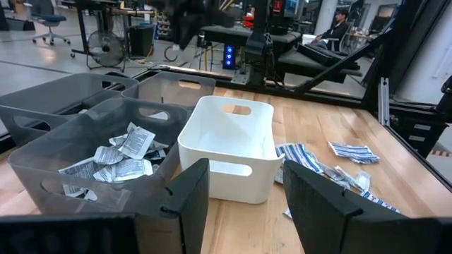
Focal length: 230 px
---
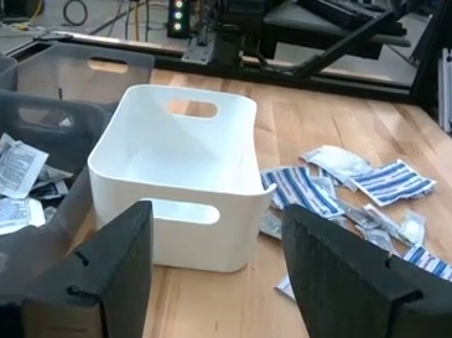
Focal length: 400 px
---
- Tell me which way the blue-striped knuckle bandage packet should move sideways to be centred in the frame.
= left
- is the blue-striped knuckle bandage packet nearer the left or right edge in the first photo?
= right
